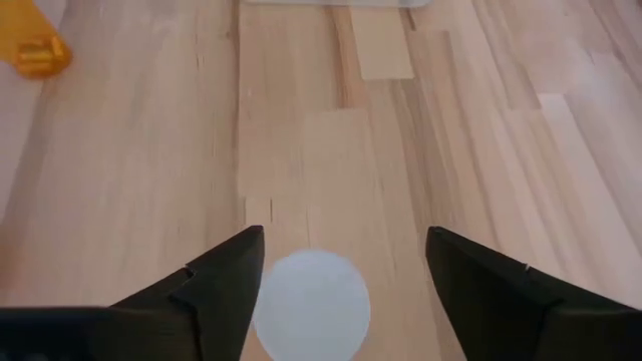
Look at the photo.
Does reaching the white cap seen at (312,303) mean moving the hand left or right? left
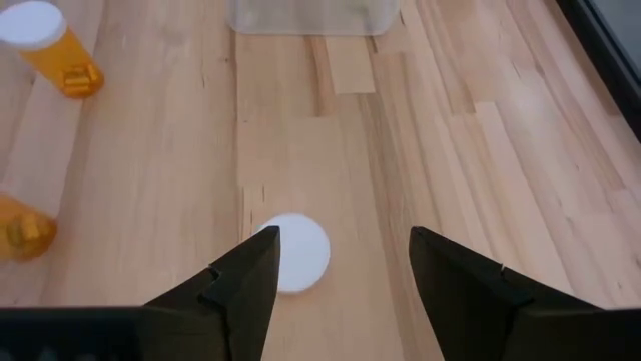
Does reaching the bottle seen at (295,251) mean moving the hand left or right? left
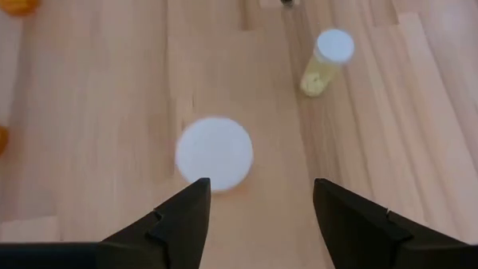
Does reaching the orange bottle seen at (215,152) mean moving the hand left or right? left
